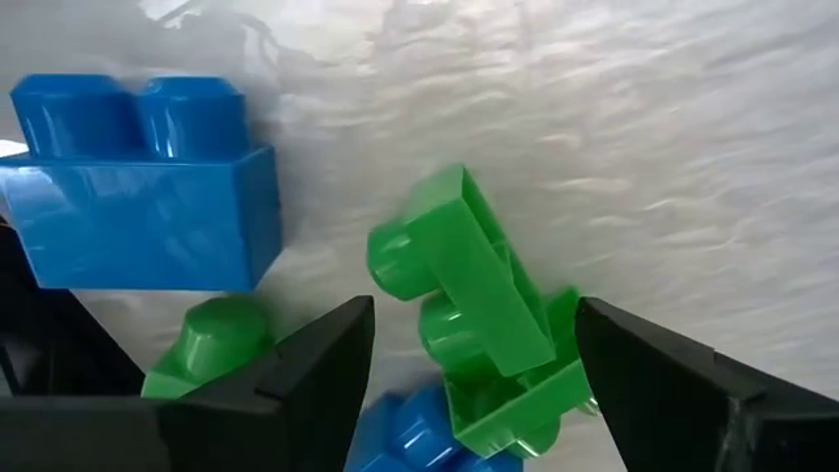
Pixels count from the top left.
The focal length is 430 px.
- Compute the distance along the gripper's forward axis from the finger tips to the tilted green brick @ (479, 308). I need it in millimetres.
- 7 mm ahead.
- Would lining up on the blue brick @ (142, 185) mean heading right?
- Nope.
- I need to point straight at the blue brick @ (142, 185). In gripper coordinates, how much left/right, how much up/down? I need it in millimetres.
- You'd move 80 mm left and 32 mm up.
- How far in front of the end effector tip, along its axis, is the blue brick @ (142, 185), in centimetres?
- The blue brick @ (142, 185): 0.6 cm.
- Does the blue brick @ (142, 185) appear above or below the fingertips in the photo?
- In the photo, the blue brick @ (142, 185) is above the fingertips.
